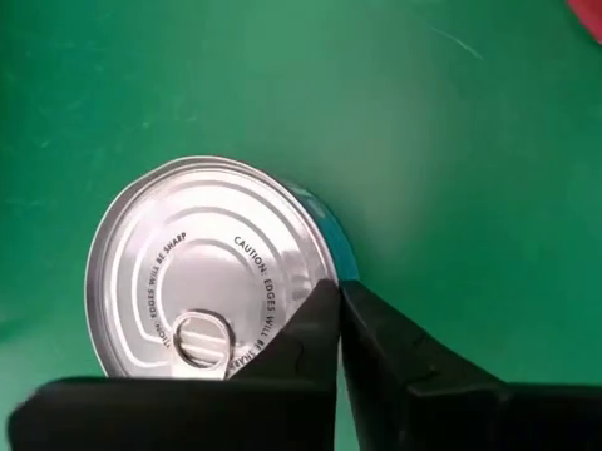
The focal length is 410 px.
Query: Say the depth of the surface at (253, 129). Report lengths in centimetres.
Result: 14.6 cm.
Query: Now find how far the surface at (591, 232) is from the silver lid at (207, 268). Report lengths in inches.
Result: 4.4 in.
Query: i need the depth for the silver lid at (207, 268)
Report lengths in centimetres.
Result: 12.1 cm.
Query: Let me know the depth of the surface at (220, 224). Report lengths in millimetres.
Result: 120 mm.
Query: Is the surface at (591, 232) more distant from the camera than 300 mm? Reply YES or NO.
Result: NO.
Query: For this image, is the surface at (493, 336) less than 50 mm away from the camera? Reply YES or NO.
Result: NO.
